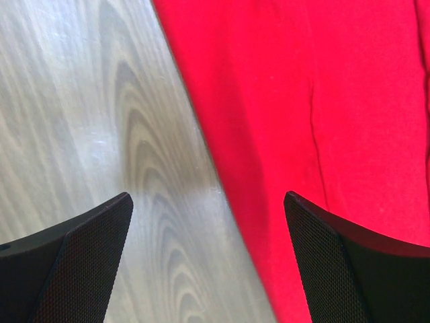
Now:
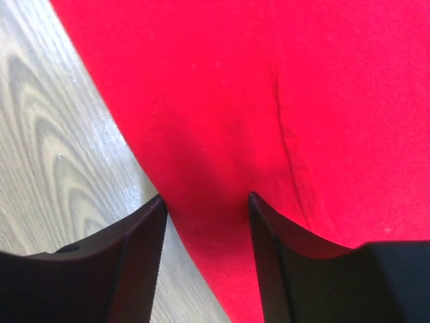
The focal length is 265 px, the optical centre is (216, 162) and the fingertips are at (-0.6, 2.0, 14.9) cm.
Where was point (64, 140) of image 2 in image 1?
[150, 128]
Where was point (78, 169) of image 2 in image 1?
[156, 152]
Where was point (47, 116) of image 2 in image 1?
[139, 108]
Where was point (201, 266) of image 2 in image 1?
[246, 236]
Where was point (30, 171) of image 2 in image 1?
[118, 152]
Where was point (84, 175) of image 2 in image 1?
[160, 157]
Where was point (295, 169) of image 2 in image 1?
[322, 159]
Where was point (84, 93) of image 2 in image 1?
[171, 92]
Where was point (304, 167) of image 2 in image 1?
[328, 157]
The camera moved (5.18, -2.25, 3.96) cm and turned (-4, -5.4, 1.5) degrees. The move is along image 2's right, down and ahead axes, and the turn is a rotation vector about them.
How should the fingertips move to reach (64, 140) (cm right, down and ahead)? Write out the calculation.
In image 1: (150, 128)
Lens distortion: small
With the camera's turn undone = (150, 128) rotated by (4, 5.4, -1.5) degrees = (174, 111)
Shift in x = 174 - 64 = 110 px
Pixels from centre = 174 - 216 = -42 px
Depth = (focal length * move right - pixels from centre * move ahead) / shift = (265 * 5.18 - (-42) * 3.96) / 110 = (1372.7 - (-166.32)) / 110 = 1539.02 / 110 = 14.0 cm
Right of the camera = (x - centre x) * depth / focal length = (64 - 216) * 14.0 / 265 = -8.0 cm
Down from the camera = (y - centre y) * depth / focal length = (140 - 162) * 14.0 / 265 = -1.2 cm
Offset = (right, down, depth) - fingertips = (-8.0, -1.2, 14.0) - (-0.6, 2.0, 14.9) = (-7.4, -3.2, -0.9) cm
Would closing now pinch that exact spot? no
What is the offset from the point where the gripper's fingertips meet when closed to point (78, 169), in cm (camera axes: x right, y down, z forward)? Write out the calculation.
In image 1: (156, 152)
Lens distortion: small
With the camera's turn undone = (156, 152) rotated by (4, 5.4, -1.5) degrees = (181, 135)
Shift in x = 181 - 78 = 103 px
Pixels from centre = 181 - 216 = -35 px
Depth = (focal length * move right - pixels from centre * move ahead) / shift = (265 * 5.18 - (-35) * 3.96) / 103 = (1372.7 - (-138.6)) / 103 = 1511.3 / 103 = 14.7 cm
Right of the camera = (x - centre x) * depth / focal length = (78 - 216) * 14.7 / 265 = -7.7 cm
Down from the camera = (y - centre y) * depth / focal length = (169 - 162) * 14.7 / 265 = 0.4 cm
Offset = (right, down, depth) - fingertips = (-7.7, 0.4, 14.7) - (-0.6, 2.0, 14.9) = (-7.1, -1.6, -0.2) cm
Would closing now pinch that exact spot? no
